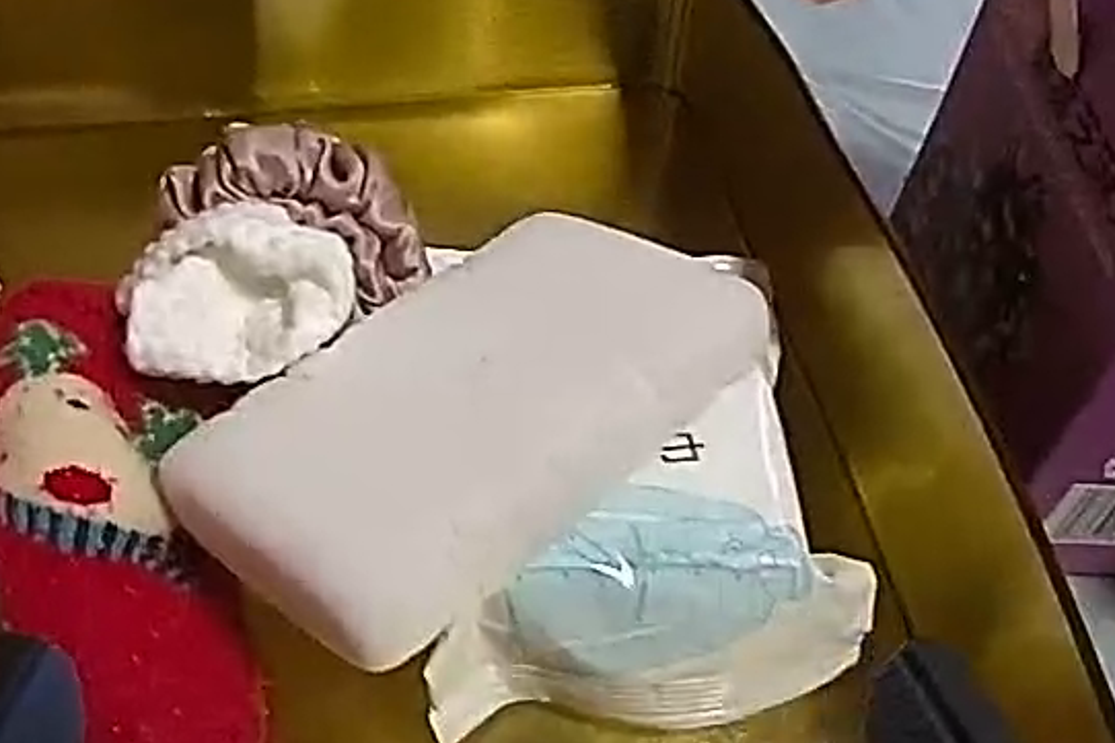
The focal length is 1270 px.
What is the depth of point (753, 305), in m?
0.218
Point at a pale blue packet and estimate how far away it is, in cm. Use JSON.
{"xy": [657, 591], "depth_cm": 19.8}
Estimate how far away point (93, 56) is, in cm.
32.0
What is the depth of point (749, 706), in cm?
20.9
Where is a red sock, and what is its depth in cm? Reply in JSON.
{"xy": [112, 540], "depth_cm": 20.0}
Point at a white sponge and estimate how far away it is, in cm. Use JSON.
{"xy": [482, 427], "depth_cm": 20.1}
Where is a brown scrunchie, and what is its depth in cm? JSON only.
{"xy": [305, 167], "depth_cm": 23.9}
